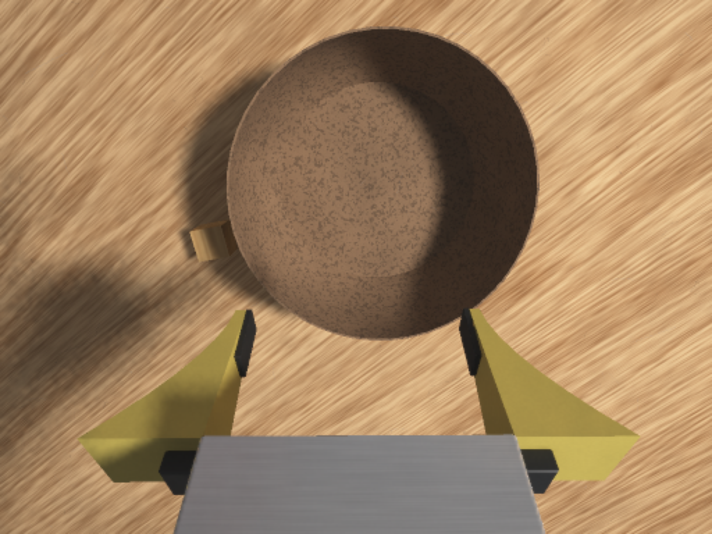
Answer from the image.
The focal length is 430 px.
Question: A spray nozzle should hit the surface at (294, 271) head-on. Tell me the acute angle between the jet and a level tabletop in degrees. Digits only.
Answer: 19

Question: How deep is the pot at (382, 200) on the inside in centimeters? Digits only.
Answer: 7

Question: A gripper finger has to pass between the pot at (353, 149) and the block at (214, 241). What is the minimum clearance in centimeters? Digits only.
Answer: 3

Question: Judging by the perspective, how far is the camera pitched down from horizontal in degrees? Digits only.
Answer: 72

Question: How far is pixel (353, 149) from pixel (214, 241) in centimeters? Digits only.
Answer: 13

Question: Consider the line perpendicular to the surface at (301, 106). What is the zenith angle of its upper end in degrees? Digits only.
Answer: 58

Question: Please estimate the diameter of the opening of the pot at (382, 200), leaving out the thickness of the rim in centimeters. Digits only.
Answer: 19

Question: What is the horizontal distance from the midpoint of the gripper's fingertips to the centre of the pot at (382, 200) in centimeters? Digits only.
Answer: 3

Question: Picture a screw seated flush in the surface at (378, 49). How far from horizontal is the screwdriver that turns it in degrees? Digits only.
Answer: 14

